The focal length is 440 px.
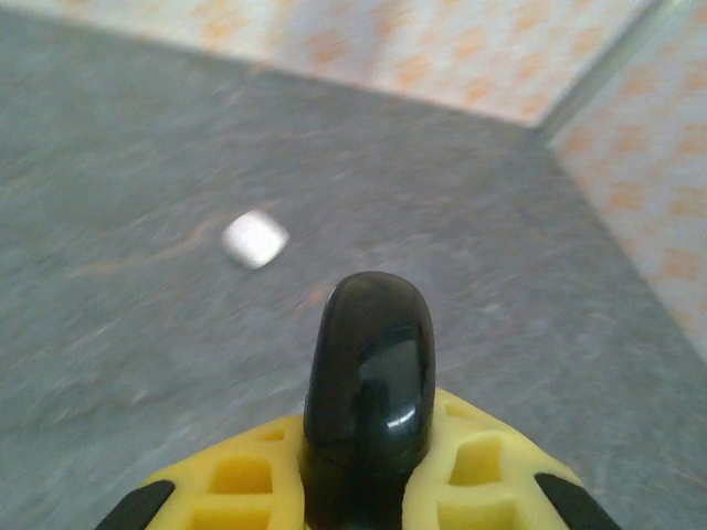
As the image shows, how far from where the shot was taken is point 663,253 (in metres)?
0.681

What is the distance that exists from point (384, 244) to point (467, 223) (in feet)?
0.470

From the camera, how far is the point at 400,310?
0.071 m

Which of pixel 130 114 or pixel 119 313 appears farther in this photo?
pixel 130 114

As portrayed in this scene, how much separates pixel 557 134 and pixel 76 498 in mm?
889

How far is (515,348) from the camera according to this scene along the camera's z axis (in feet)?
1.473

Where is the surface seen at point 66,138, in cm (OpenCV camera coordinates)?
(-23.9, -10.8, 36.6)

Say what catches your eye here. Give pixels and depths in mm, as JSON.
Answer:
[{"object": "glossy black disc", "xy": [371, 353], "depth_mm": 65}]

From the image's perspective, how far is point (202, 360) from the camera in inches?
12.09

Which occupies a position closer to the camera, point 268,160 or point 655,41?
point 268,160

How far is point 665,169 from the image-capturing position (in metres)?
0.676

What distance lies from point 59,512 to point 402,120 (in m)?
0.570

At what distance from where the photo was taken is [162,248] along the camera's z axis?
0.345 m

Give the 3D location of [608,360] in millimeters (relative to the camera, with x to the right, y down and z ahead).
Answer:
(303, 110, 503)

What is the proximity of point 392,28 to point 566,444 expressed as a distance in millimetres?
540

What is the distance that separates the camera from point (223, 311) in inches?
13.20

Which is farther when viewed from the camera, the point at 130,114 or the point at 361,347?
the point at 130,114

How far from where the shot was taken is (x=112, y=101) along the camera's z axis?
41.1 centimetres
